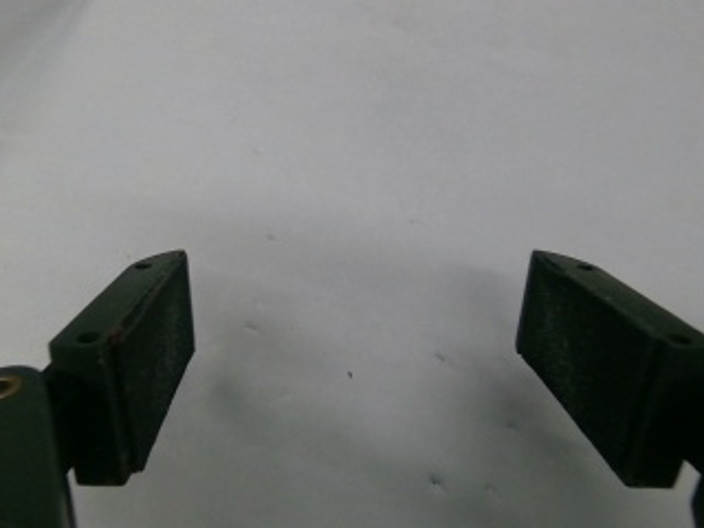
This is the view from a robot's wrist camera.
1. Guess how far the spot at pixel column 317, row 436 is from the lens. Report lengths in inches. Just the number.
4.1
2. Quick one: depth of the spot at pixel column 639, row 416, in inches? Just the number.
2.7
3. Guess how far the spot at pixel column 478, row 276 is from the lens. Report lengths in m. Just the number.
0.127
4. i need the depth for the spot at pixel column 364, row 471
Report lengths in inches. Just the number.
4.0
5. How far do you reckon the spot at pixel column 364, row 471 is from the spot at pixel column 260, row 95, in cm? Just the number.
12.0
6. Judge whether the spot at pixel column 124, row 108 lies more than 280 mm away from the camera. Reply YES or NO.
NO
